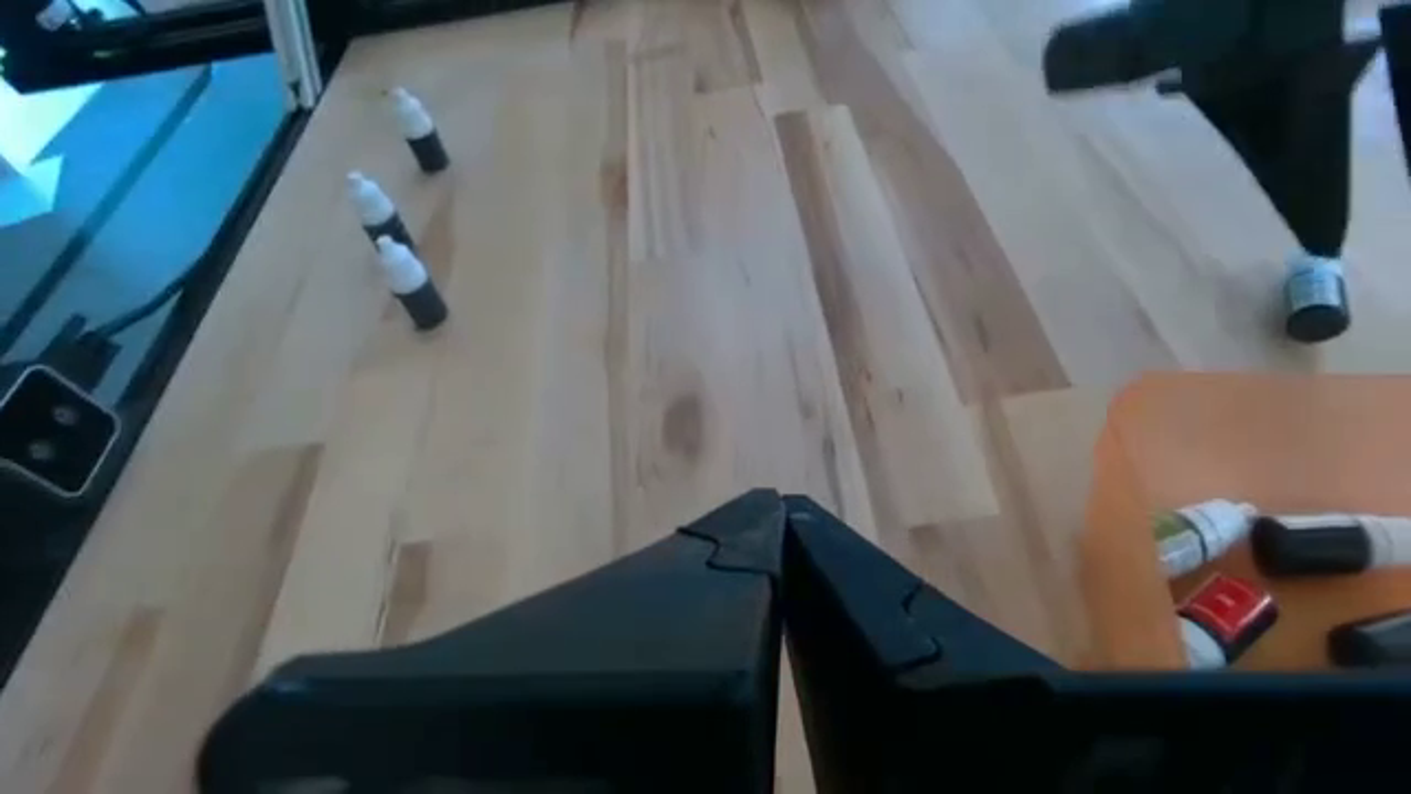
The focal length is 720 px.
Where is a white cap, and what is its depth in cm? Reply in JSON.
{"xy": [404, 272], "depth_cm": 32.4}
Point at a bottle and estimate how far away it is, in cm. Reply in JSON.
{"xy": [419, 129], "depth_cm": 41.8}
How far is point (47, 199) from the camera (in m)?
2.099
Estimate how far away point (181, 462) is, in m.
0.310
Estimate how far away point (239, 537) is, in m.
0.282
